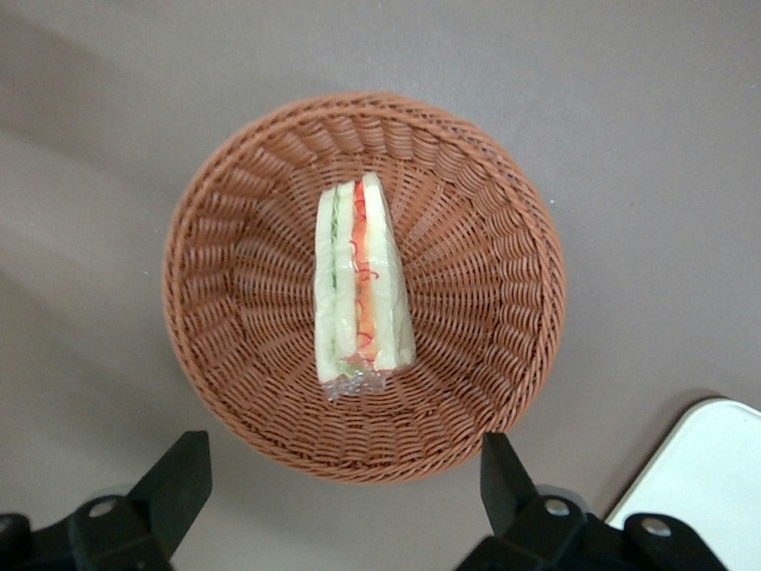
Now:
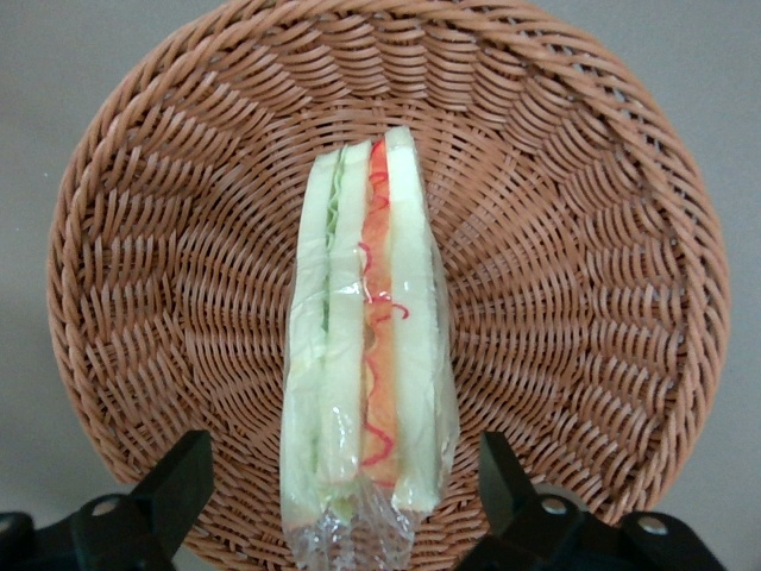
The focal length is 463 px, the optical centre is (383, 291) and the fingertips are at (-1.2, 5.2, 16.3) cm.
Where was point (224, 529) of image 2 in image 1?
[273, 434]
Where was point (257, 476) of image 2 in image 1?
[291, 403]
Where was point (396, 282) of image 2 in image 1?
[371, 260]
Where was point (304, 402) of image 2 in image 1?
[326, 323]
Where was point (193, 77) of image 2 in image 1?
[251, 152]
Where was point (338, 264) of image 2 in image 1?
[339, 253]
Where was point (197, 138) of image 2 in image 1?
[250, 185]
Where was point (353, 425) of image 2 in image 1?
[352, 331]
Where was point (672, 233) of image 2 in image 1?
[527, 227]
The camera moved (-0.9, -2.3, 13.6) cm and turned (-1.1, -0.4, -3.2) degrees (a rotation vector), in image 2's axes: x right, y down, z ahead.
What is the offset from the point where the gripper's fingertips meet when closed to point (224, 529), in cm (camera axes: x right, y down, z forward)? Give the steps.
In image 1: (273, 434)
Lens distortion: small
Corrected for the turn = (273, 434) rotated by (1.1, 0.4, 3.2) degrees = (270, 418)
Parallax in y = 418 − 529 = -111 px
Pixels from centre = 418 − 291 = 127 px
Depth = (focal length × move down − pixels from centre × move ahead) ÷ parallax = (463 × (-2.3) − 127 × 13.6) ÷ (-111) = (-1064.9 − 1727.2) ÷ (-111) = -2792.1 ÷ (-111) = 25.2 cm
Right of the camera = (x − centre x) × depth ÷ focal length = (224 − 383) × 25.2 ÷ 463 = -8.7 cm
Down from the camera = (y − centre y) × depth ÷ focal length = (529 − 291) × 25.2 ÷ 463 = 13.0 cm
Offset = (right, down, depth) − fingertips = (-8.7, 13.0, 25.2) − (-1.2, 5.2, 16.3) = (-7.5, 7.8, 8.9) cm
Would closing now pinch that exact spot? no
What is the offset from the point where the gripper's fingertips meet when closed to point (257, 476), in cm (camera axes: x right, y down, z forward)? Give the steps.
In image 1: (291, 403)
Lens distortion: small
Corrected for the turn = (291, 403) rotated by (1.1, 0.4, 3.2) degrees = (289, 388)
Parallax in y = 388 − 476 = -88 px
Pixels from centre = 388 − 291 = 97 px
Depth = (focal length × move down − pixels from centre × move ahead) ÷ parallax = (463 × (-2.3) − 97 × 13.6) ÷ (-88) = (-1064.9 − 1319.2) ÷ (-88) = -2384.1 ÷ (-88) = 27.1 cm
Right of the camera = (x − centre x) × depth ÷ focal length = (257 − 383) × 27.1 ÷ 463 = -7.4 cm
Down from the camera = (y − centre y) × depth ÷ focal length = (476 − 291) × 27.1 ÷ 463 = 10.8 cm
Offset = (right, down, depth) − fingertips = (-7.4, 10.8, 27.1) − (-1.2, 5.2, 16.3) = (-6.2, 5.6, 10.8) cm
Would closing now pinch that exact spot? no
